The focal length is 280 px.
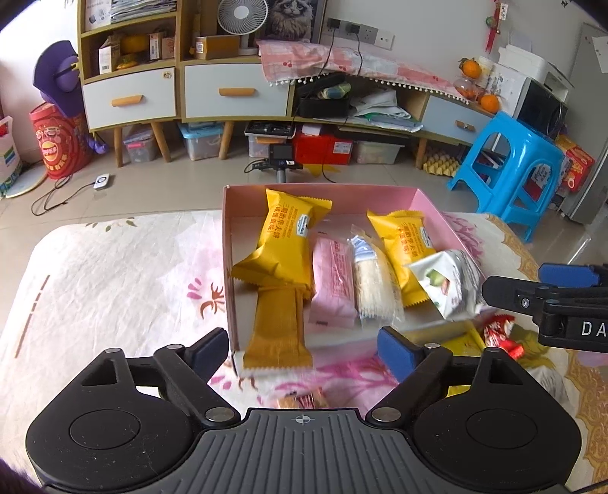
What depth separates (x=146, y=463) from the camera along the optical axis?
3.9 cm

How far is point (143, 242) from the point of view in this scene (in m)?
0.287

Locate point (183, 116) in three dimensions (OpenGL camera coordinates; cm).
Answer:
(-43.0, 52.2, -84.6)

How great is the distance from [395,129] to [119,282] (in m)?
1.071

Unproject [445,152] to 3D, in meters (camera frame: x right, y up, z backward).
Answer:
(0.758, 0.592, -1.306)

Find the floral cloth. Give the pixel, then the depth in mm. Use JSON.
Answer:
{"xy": [114, 273], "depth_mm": 253}

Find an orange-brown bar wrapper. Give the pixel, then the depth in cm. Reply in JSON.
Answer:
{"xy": [279, 331], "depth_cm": 17.8}

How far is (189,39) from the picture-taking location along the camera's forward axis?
0.699 m

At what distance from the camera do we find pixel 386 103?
97.7 centimetres

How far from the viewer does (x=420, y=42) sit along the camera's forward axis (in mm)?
947

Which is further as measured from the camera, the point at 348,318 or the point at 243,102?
the point at 243,102

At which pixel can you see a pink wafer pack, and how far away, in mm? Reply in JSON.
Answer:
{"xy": [333, 285], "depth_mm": 237}

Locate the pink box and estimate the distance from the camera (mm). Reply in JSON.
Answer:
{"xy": [429, 206], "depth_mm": 335}

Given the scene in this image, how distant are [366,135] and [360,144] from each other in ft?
0.186

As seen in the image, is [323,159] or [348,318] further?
[323,159]

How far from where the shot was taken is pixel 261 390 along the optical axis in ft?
0.671

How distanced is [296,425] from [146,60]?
1198 millimetres

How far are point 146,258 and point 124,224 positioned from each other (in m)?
0.075

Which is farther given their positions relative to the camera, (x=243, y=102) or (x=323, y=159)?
(x=323, y=159)

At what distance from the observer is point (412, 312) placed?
10.15 inches

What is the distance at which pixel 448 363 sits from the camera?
8.3 cm
